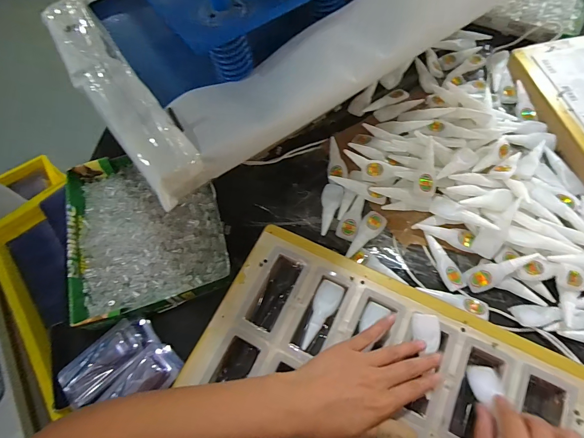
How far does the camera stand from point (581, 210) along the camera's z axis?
46.5 cm

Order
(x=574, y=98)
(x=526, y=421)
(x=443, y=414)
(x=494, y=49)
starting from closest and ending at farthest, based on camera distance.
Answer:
(x=526, y=421) < (x=443, y=414) < (x=574, y=98) < (x=494, y=49)

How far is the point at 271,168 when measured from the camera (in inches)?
21.15

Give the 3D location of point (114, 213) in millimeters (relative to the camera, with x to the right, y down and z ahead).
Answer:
(-270, -8, 504)

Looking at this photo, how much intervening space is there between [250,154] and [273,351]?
23.6cm

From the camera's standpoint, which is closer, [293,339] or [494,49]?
[293,339]

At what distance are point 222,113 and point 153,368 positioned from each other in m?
0.310

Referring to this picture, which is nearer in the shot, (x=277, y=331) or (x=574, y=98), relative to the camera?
(x=277, y=331)

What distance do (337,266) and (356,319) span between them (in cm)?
6.9

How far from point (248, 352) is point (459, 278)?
0.285 meters

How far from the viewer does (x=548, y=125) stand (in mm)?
519

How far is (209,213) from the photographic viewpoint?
48.5 cm

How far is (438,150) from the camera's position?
0.480 metres

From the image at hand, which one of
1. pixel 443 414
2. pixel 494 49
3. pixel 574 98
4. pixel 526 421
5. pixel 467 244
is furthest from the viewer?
pixel 494 49

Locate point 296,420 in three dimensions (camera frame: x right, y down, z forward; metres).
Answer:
(0.004, 0.174, 0.287)

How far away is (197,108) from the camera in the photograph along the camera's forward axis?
367 mm

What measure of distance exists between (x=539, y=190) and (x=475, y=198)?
10.0 centimetres

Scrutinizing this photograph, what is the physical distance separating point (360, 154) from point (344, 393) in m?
0.334

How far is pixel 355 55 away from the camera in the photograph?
0.412 m

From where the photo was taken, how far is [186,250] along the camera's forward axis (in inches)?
18.45

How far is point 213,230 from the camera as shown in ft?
1.566

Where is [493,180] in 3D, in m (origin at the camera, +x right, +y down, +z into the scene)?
(0.286, -0.055, 0.471)

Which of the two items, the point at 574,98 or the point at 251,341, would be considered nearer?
the point at 251,341
